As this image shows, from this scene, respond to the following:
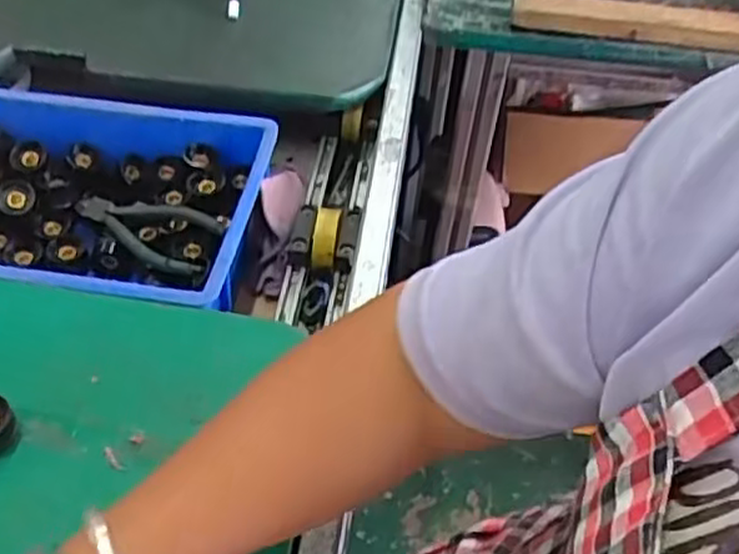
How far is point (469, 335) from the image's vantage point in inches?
12.81

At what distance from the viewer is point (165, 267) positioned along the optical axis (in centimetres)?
58.7

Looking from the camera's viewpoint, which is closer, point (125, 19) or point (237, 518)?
point (237, 518)

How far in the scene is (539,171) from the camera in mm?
1163

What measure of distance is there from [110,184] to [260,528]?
1.242ft

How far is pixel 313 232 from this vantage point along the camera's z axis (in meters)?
0.60

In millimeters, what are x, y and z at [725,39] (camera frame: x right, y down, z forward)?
(317, -213, 736)

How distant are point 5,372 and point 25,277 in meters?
0.08

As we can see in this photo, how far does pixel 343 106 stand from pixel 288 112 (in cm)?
5.8

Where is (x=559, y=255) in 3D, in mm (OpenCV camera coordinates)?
(68, -8, 293)

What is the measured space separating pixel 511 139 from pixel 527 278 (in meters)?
0.86

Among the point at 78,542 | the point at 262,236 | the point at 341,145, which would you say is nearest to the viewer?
the point at 78,542

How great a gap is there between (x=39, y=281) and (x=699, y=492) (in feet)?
1.38

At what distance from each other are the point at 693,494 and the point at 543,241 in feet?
0.33

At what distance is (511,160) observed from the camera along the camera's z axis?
3.840 ft

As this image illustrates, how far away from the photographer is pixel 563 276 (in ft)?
0.95

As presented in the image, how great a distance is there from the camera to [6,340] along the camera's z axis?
18.71 inches

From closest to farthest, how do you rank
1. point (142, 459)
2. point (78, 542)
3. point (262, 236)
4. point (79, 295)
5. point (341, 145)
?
point (78, 542) → point (142, 459) → point (79, 295) → point (262, 236) → point (341, 145)

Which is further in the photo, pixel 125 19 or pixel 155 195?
pixel 125 19

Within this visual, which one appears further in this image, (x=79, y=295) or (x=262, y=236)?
(x=262, y=236)

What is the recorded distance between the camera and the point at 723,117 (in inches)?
9.83

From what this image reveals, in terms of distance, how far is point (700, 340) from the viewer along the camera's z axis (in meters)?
0.25

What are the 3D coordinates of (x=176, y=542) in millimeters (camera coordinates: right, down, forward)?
(-82, 112, 338)
